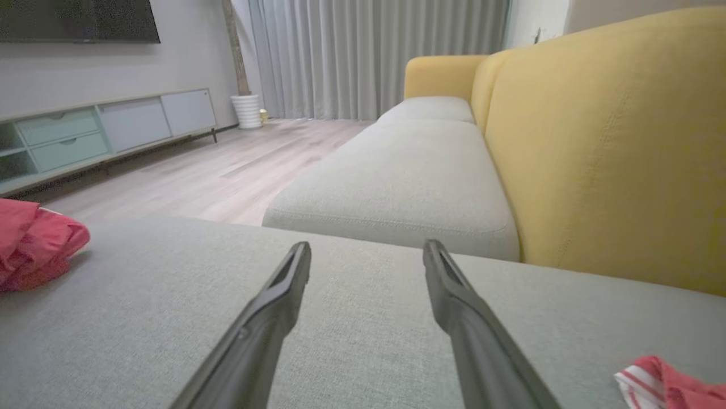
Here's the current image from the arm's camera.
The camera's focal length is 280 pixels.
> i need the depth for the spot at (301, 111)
12.8 ft
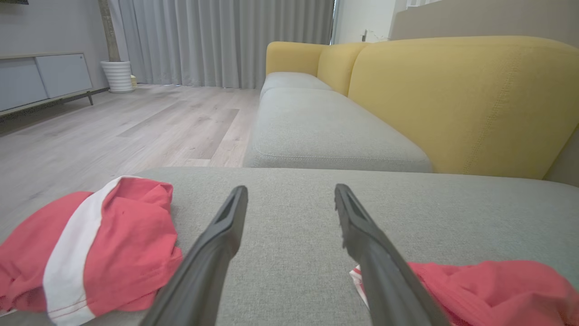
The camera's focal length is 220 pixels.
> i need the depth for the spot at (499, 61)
1.7 ft
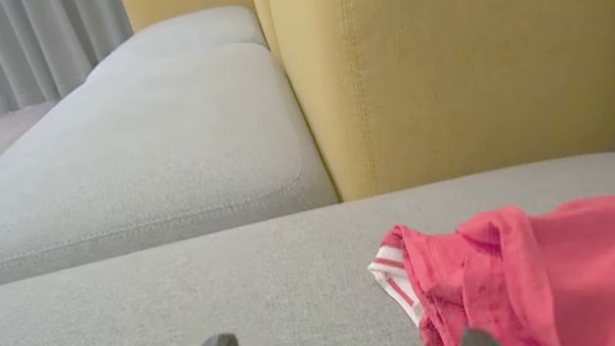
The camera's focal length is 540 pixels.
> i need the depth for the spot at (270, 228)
1.5 ft
